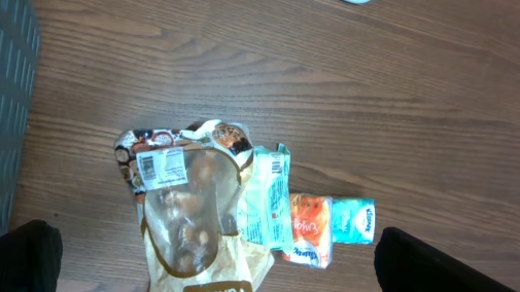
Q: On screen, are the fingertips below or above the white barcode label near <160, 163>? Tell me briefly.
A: In the photo, the fingertips are below the white barcode label near <160, 163>.
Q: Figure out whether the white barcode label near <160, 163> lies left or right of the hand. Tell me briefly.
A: Left, that's it.
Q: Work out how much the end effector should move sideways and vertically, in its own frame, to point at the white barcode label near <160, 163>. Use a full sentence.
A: Move the gripper 5.6 cm to the left and 11.3 cm down.
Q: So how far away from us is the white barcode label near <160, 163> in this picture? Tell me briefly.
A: It's roughly 33.8 cm from the lens.
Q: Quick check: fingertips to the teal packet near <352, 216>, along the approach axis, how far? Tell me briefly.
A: Close to 24.0 cm.
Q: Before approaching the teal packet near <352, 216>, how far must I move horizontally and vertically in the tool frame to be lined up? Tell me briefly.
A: It's 16.5 cm to the right and 20.4 cm down.
